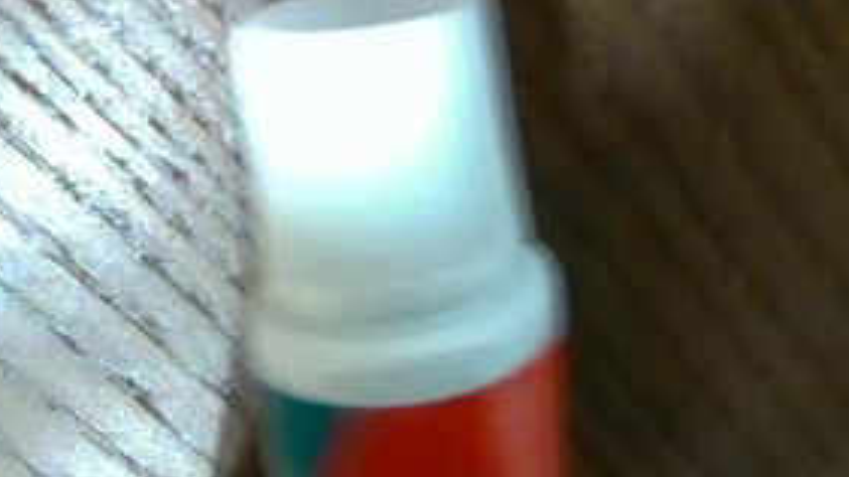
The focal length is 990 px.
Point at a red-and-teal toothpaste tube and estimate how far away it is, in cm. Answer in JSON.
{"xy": [403, 318], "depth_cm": 6.8}
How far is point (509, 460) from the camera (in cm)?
7.2
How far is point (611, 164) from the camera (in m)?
0.078
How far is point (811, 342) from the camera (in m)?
0.084
